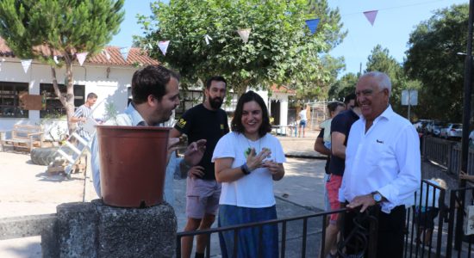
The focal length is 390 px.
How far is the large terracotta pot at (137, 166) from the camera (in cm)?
151.1
